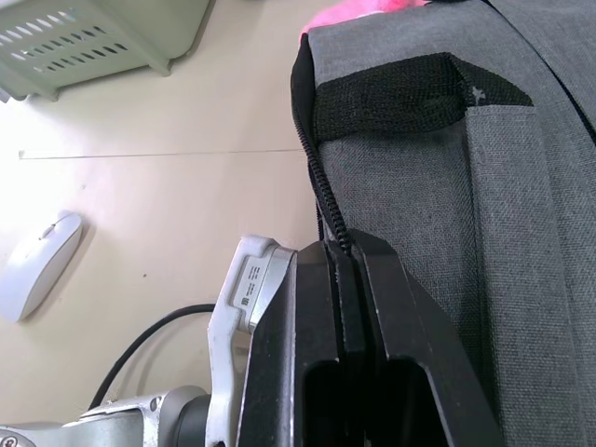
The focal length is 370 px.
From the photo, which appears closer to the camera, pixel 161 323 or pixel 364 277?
pixel 364 277

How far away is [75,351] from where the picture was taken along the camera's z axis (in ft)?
0.939

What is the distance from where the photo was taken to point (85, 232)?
1.143 feet

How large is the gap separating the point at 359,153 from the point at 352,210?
0.067 ft

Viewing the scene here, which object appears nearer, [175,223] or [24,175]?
[175,223]

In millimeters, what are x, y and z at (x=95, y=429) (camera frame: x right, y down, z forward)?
(-88, 91, 160)

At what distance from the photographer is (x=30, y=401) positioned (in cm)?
28.0

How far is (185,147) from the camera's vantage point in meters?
0.349

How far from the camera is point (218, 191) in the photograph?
30.7 cm

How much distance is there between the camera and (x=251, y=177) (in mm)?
300

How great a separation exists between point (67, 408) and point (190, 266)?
0.435 feet

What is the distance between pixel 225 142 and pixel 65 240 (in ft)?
0.554

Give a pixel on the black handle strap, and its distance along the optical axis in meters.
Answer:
(392, 94), 0.117 meters

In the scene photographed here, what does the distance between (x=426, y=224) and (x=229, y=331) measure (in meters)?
0.088

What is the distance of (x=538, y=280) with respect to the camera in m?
0.086

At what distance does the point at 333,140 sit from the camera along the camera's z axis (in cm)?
12.2

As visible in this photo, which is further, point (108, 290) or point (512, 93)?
point (108, 290)

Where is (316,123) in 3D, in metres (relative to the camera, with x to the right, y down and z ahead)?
(0.006, -0.033, 0.124)
